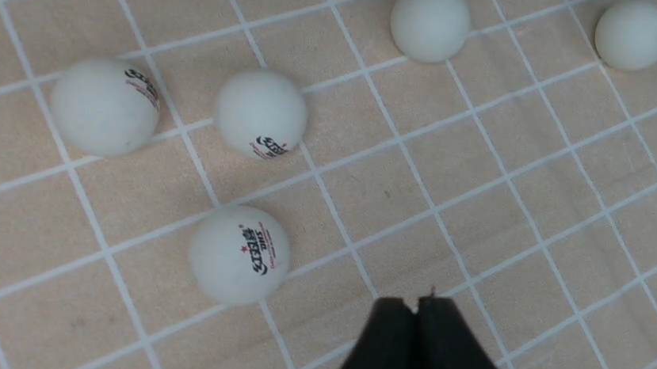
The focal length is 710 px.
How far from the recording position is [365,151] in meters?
0.352

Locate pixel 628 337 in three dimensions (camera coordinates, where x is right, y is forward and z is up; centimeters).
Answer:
(15.7, 36.6, -8.1)

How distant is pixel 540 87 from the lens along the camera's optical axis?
0.396m

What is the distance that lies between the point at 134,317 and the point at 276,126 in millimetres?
97

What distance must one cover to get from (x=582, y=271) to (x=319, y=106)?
163 millimetres

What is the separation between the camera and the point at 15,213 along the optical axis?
0.986 feet

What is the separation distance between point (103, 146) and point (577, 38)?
0.904ft

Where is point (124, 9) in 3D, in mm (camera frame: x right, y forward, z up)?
(-92, 338, 80)

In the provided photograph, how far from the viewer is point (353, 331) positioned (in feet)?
1.063

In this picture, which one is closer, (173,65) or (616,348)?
(173,65)

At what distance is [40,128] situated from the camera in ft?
1.025

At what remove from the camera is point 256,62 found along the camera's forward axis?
34.9 centimetres

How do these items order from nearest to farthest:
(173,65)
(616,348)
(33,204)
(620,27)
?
(33,204) → (173,65) → (616,348) → (620,27)

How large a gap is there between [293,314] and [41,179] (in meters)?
0.118

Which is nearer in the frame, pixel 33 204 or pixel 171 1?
pixel 33 204

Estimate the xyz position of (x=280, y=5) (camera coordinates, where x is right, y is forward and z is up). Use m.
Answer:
(-0.024, 0.362, 0.090)

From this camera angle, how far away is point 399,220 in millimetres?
347

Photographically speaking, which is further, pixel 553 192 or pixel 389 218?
pixel 553 192

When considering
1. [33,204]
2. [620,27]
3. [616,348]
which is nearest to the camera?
[33,204]

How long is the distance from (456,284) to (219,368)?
11.8 centimetres

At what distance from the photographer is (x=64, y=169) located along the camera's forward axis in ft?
1.018

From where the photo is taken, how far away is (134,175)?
12.50 inches

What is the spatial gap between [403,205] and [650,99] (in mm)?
183
